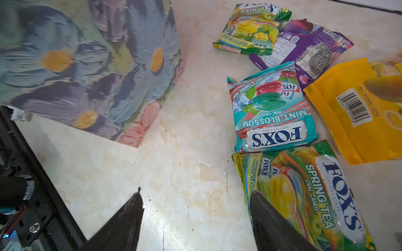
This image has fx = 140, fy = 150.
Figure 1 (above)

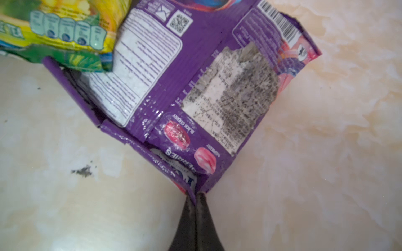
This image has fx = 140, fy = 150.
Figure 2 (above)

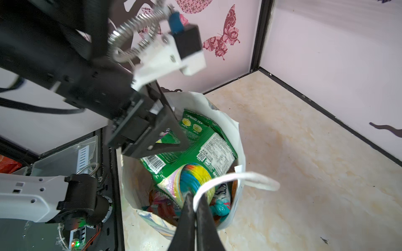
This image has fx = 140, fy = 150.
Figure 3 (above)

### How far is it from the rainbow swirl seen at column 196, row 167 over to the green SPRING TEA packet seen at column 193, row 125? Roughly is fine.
About 3 inches.

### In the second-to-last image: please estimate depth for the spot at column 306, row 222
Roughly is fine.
About 4 inches.

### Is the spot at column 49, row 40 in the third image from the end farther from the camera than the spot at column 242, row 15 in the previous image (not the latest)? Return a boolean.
True

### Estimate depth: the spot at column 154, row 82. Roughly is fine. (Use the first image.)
About 11 inches.

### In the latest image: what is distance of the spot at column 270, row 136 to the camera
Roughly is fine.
About 18 inches.

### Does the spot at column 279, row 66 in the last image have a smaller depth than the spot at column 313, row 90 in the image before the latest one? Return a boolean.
False

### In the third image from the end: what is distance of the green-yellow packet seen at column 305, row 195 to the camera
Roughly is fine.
About 7 inches.

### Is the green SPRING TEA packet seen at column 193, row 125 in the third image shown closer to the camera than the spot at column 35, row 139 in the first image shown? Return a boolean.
True

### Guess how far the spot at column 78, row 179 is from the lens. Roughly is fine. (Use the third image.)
About 12 inches.

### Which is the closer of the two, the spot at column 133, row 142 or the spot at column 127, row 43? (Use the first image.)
The spot at column 127, row 43.

